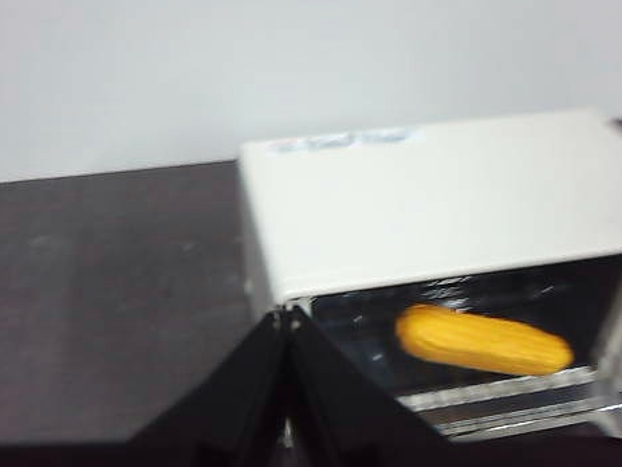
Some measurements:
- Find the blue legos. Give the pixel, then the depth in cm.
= Can't see any blue legos
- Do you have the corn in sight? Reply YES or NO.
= YES
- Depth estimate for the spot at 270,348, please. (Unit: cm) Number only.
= 10.8
